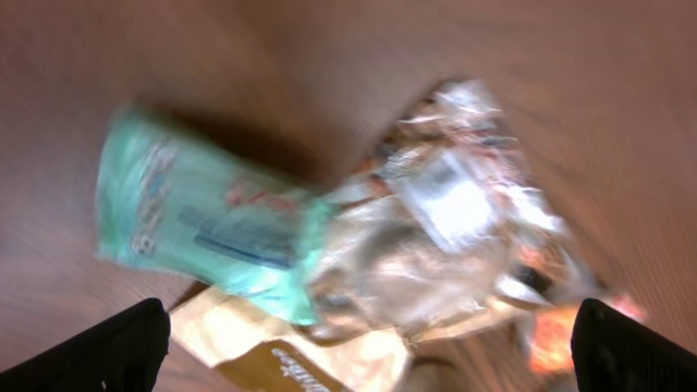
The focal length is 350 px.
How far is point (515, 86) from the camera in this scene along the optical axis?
210 mm

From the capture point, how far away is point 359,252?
0.687 feet

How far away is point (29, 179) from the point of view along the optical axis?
0.583 ft

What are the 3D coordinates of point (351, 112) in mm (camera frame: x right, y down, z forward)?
(1, -47, 197)

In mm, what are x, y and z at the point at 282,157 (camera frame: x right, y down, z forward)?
(-37, -22, 198)

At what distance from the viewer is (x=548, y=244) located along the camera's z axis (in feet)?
0.731

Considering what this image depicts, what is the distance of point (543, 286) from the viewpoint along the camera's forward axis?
0.234 meters

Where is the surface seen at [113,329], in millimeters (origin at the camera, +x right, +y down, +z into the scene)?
(-52, 29, 78)

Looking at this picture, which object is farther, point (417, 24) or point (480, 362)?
point (480, 362)

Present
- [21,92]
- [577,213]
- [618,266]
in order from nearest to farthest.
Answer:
[21,92], [577,213], [618,266]

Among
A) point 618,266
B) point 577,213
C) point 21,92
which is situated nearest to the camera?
point 21,92

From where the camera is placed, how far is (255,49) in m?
0.178

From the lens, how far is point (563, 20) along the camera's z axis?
20.3 centimetres

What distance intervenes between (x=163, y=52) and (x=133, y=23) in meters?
0.017

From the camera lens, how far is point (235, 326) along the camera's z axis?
0.661ft

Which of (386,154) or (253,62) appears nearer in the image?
(253,62)

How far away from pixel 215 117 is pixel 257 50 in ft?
0.133

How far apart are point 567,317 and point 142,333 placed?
257mm

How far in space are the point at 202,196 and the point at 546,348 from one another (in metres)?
0.247

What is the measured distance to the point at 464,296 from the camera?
0.746ft

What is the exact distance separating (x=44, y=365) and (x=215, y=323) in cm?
15.0

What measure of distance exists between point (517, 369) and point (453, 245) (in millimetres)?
159

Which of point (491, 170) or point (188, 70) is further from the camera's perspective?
point (491, 170)
